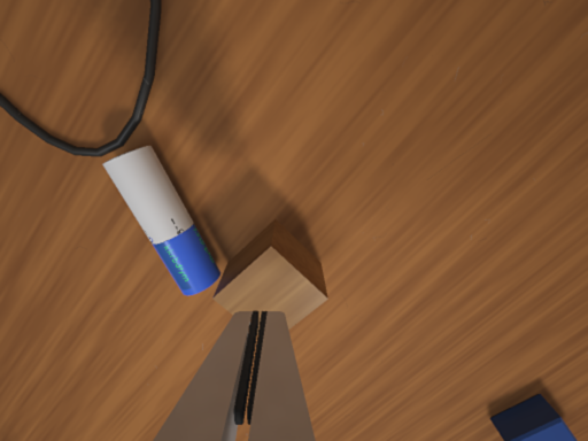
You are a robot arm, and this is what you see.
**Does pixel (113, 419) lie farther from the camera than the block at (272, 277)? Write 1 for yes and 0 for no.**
1

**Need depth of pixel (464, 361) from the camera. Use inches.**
7.3 in

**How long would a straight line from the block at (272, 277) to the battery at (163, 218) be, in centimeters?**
5.5 cm

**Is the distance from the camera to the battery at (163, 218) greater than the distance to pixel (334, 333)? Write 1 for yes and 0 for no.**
0

